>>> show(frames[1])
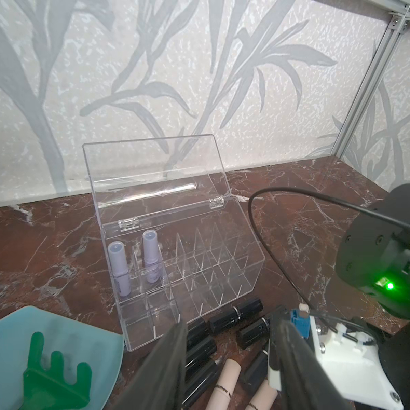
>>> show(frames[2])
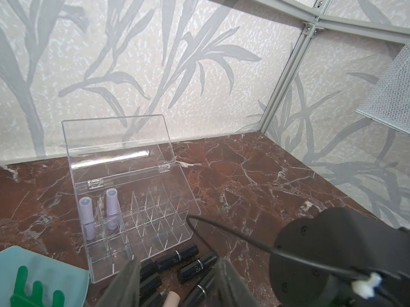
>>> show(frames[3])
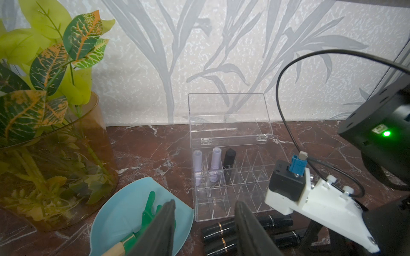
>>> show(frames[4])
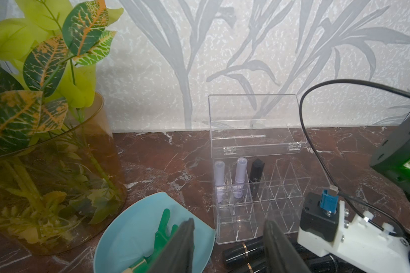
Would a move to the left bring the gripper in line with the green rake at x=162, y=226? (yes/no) yes
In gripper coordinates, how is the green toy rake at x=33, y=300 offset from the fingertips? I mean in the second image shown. left: 17.7 cm, then down: 16.2 cm, then forward: 7.4 cm
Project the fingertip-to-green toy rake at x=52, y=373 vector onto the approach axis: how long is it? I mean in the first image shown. 6.7 cm
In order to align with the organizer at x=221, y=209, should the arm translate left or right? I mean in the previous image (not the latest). right
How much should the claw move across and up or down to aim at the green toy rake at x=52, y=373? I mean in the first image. left: 17.2 cm, then down: 14.9 cm
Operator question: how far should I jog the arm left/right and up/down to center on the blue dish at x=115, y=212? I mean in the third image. left: 15.4 cm, then down: 14.9 cm
